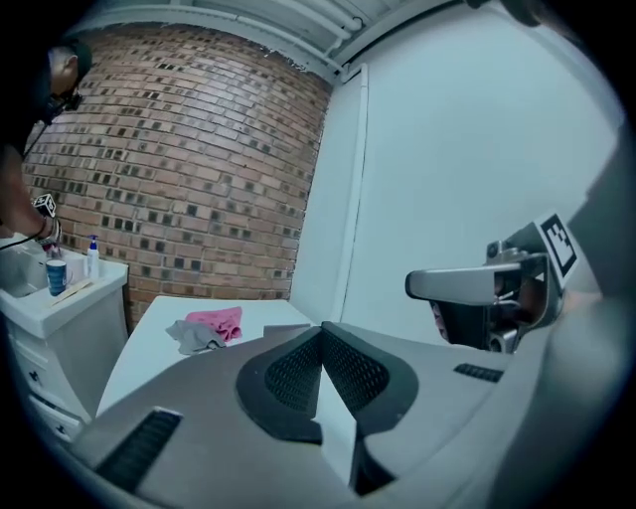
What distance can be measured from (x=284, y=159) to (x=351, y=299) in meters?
0.802

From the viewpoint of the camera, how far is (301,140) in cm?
80.1

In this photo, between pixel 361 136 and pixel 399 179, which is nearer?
pixel 399 179

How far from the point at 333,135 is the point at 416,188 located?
68.0 cm

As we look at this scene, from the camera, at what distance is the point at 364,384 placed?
6.1 cm

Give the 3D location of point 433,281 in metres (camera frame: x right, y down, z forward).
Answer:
(0.098, 0.024, 0.109)

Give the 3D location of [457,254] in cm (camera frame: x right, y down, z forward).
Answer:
(33.2, 0.3, 28.4)

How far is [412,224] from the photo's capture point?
38.5 centimetres

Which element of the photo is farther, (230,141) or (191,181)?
(230,141)

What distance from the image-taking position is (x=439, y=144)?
1.061 ft

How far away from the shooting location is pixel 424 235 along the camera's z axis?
35.5cm

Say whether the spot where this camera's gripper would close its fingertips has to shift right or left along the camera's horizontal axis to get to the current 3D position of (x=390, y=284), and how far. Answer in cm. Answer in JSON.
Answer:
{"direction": "right", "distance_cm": 20.0}

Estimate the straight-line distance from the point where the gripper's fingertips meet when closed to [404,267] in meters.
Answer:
0.361

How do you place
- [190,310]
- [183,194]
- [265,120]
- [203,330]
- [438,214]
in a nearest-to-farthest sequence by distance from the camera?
[203,330], [438,214], [190,310], [183,194], [265,120]

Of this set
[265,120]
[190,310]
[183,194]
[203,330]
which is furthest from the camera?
[265,120]

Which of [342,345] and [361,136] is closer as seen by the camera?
[342,345]

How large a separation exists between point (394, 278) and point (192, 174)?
90.3cm

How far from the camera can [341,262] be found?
20.99 inches

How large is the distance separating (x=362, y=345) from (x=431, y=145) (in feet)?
1.896

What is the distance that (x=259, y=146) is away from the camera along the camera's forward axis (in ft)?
2.195

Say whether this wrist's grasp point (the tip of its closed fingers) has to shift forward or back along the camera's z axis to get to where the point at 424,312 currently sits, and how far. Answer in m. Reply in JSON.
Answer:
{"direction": "forward", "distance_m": 0.212}

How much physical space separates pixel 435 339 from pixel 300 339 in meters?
0.390

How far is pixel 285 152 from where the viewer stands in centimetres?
75.6

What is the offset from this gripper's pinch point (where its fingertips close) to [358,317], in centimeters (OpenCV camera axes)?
(12.3, 16.2, 36.3)

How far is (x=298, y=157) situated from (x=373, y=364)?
98.8cm

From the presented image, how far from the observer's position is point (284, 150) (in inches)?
29.57

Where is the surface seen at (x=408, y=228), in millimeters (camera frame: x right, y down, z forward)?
(259, -74, 392)
